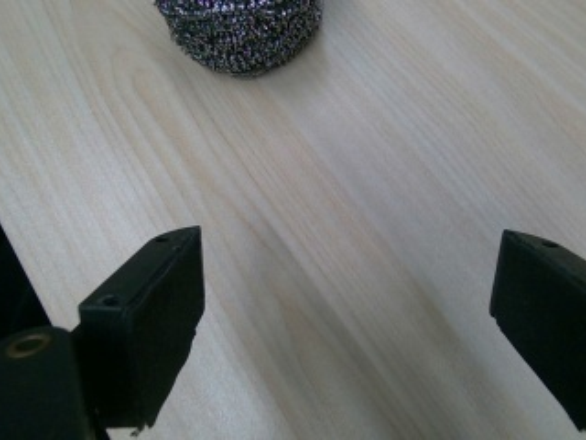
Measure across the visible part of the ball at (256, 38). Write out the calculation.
Real span ≈ 4.8 cm
Edges: (173, 38), (310, 38)
Apparent span = 310 - 173 = 137 px
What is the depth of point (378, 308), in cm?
13.0
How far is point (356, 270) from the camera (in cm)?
13.3
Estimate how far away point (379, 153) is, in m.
0.142
